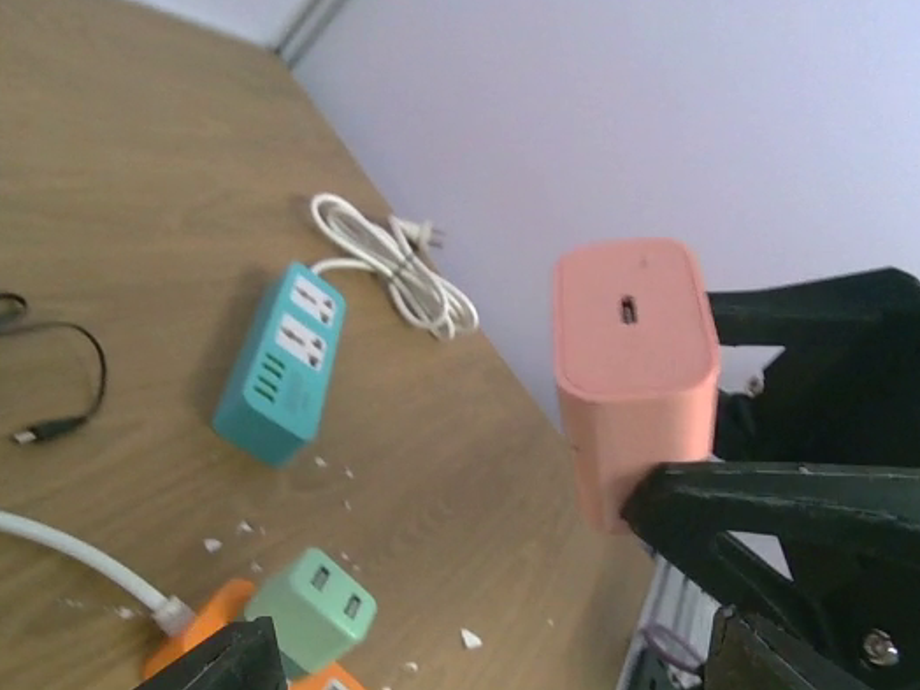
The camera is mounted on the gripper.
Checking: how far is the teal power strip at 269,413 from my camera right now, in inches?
The distance from the camera to the teal power strip at 269,413 is 14.9 inches.
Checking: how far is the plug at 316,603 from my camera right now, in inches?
The distance from the camera to the plug at 316,603 is 10.7 inches.
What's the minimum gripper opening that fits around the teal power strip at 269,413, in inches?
The teal power strip at 269,413 is approximately 2.2 inches in width.
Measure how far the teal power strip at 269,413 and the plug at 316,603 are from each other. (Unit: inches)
The real-world distance between the teal power strip at 269,413 and the plug at 316,603 is approximately 5.6 inches.
